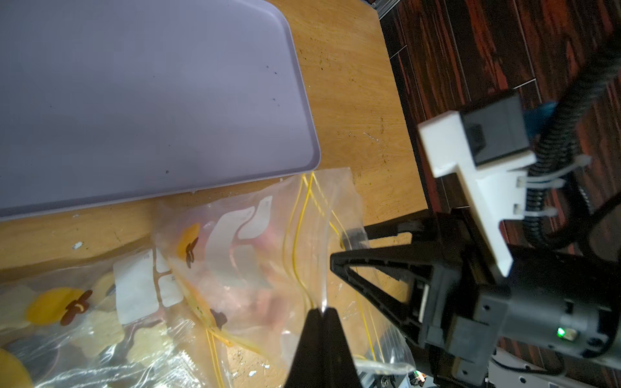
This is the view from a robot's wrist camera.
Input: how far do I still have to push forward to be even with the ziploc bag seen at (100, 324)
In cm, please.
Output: 4.6
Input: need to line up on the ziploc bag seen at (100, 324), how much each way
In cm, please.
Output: 16.9 to the left, then 7.0 down
